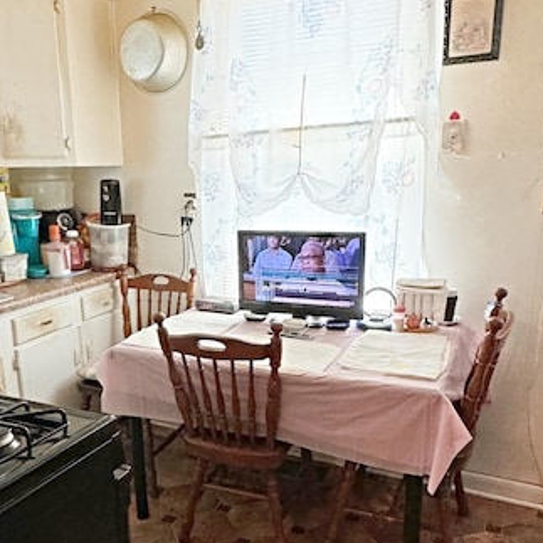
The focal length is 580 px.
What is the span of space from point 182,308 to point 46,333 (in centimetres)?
66

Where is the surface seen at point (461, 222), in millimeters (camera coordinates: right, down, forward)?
(751, -185, 2493)

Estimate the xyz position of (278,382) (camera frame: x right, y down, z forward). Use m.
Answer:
(0.02, 0.36, 1.86)

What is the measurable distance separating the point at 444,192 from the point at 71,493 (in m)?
1.98

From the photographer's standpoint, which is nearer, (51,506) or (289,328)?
(51,506)

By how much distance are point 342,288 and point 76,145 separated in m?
1.45

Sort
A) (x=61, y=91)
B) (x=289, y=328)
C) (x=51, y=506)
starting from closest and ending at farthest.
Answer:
(x=51, y=506)
(x=289, y=328)
(x=61, y=91)

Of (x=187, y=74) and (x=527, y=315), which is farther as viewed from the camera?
(x=187, y=74)

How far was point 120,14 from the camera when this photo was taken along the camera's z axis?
2985mm

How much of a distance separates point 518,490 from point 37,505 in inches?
87.3

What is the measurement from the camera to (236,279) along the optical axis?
9.50 feet

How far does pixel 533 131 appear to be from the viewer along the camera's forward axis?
2362 mm

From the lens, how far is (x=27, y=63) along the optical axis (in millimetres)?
2689

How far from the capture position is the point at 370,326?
2.38 m

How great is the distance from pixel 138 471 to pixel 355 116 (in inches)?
67.2

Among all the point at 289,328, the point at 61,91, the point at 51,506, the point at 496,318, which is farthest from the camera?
the point at 61,91

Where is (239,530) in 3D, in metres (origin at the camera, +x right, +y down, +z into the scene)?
(-0.13, 1.04, 2.26)

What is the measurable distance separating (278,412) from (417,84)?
1.39m

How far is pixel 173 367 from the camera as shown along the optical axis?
194cm

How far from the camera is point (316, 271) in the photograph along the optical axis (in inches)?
95.7

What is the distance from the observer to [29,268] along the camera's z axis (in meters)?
2.92

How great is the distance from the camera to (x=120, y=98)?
306 cm
